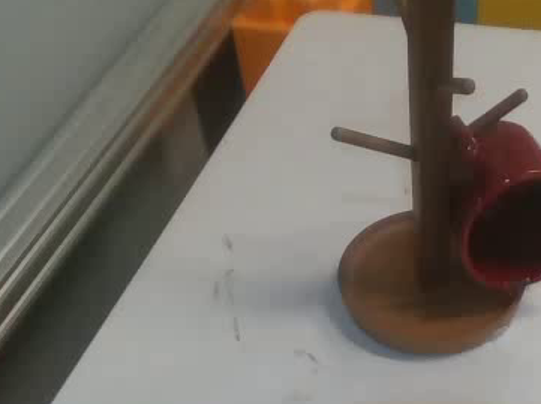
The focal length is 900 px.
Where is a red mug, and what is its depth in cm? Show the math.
Position in the image: (520, 210)
Edge pixels: (519, 288), (523, 129)
Size in the image = √((523 - 519)² + (288 - 129)²) = 159 px
Real size ≈ 11.5 cm
Distance = focal length · real size / size in the image = 900 · 11.5 / 159 = 65.1 cm
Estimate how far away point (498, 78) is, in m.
0.907
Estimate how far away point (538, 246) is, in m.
0.687
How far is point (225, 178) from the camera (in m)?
0.832
